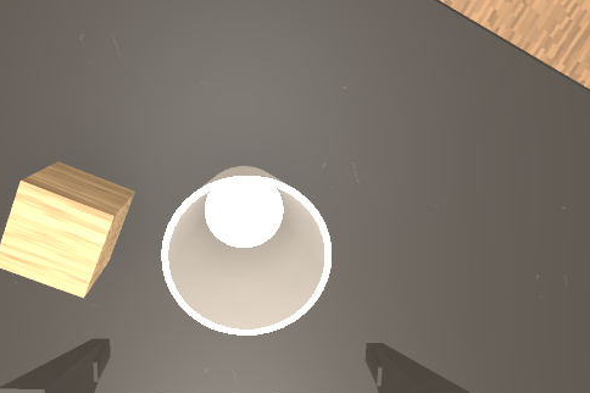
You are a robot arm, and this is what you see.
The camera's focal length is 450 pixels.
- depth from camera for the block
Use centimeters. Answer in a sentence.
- The distance from the camera to the block is 23.0cm.
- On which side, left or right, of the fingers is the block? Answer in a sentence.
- The lateral correction needed for the block is to the left.
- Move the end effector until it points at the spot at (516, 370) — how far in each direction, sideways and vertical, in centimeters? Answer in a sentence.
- To aim the arm at the spot at (516, 370), jog it 18.6cm to the right and 9.0cm down.
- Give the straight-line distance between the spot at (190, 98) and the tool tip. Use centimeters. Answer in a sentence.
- The Euclidean distance from the gripper fingertips to the spot at (190, 98) is 14.8cm.
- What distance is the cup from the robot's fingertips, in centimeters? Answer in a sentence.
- The gap from the gripper tips to the cup is around 10.7cm.
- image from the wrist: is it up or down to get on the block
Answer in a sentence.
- Going by the hand-eye camera, the hand must shift toward the block up.
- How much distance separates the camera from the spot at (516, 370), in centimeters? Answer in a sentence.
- The image puts the spot at (516, 370) at a depth of 30.6cm.
